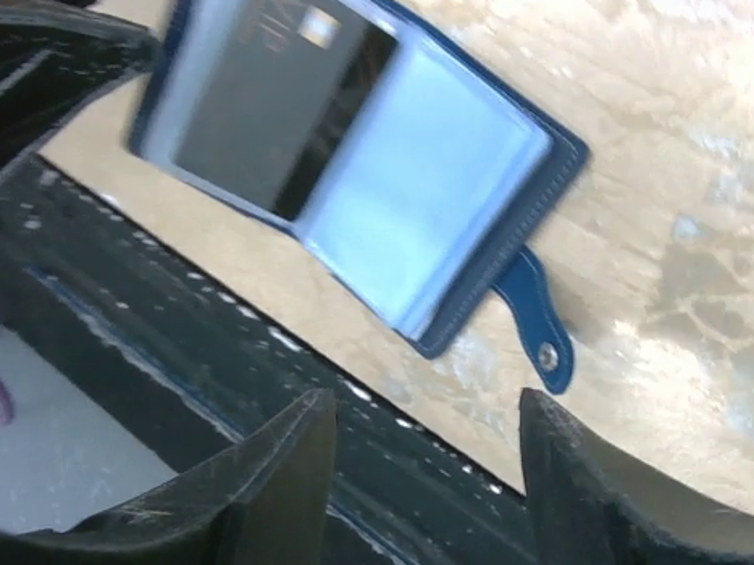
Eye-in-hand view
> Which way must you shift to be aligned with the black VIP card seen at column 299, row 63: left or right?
left
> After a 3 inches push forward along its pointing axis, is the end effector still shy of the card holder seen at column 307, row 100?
yes
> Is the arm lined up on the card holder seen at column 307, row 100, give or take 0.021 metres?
no
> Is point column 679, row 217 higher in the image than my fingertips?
yes
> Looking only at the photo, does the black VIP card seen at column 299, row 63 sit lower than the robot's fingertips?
no
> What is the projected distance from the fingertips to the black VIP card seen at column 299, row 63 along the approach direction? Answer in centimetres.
13.9 centimetres
